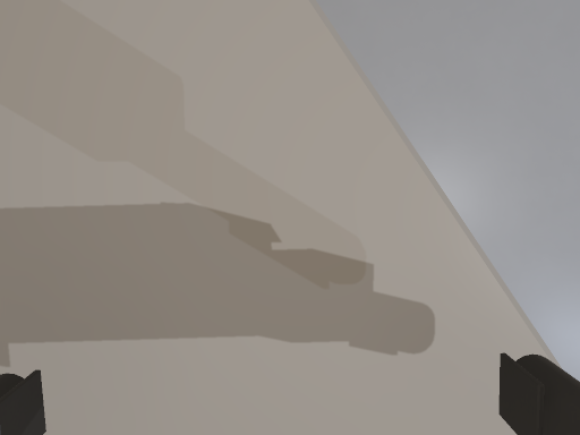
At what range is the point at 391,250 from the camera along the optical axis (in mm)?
123

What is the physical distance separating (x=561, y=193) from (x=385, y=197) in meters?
0.752

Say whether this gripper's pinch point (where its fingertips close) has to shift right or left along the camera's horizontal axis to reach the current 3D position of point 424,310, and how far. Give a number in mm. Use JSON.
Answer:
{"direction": "right", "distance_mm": 42}

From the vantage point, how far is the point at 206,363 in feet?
0.415

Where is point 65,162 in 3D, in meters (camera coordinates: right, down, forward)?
(-0.060, -0.015, 0.119)

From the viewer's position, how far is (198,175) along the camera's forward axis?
120mm

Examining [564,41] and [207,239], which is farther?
[564,41]

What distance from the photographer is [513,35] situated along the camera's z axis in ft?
2.318

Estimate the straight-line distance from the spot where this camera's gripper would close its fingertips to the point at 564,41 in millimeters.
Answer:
816

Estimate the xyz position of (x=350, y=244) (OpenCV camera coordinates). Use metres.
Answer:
(0.017, 0.007, 0.122)

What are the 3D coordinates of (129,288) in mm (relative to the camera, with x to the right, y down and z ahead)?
(-45, 20, 123)

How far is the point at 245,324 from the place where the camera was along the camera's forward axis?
12.5 centimetres

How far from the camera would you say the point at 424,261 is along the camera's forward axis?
123 millimetres

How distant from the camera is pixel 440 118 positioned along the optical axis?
722 millimetres

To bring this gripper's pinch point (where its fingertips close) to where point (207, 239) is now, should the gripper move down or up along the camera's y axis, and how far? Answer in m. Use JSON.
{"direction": "up", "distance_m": 0.034}

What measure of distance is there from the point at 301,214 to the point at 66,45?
7.5cm

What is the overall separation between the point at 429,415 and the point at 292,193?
0.249 ft

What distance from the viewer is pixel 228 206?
0.121 metres

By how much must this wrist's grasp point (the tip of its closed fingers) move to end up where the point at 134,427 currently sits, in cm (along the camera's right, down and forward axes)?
(-4.1, 2.1, 2.7)

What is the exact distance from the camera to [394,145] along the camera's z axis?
119 millimetres

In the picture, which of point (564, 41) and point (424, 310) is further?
point (564, 41)

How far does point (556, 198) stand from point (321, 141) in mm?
760

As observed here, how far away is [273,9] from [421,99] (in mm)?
657

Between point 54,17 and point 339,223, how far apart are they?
0.091 metres
